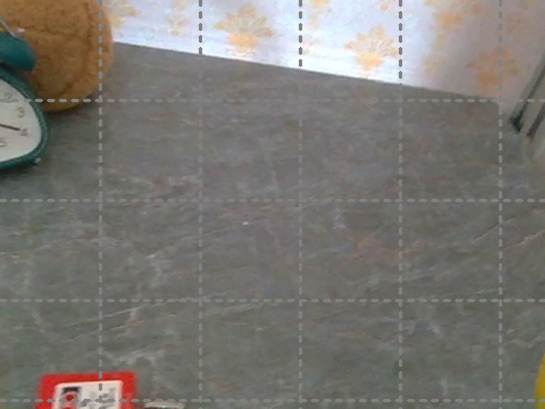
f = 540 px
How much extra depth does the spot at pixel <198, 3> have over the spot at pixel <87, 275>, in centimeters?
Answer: 20.6
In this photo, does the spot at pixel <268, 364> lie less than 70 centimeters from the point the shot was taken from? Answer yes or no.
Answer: yes
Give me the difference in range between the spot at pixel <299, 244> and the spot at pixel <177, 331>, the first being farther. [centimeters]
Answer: 7.2
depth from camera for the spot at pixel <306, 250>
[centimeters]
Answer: 38.9
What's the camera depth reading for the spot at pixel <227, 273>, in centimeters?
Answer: 36.0
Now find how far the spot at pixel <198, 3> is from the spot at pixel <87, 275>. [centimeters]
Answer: 32.8
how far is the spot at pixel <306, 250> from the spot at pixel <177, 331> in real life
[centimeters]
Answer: 11.4
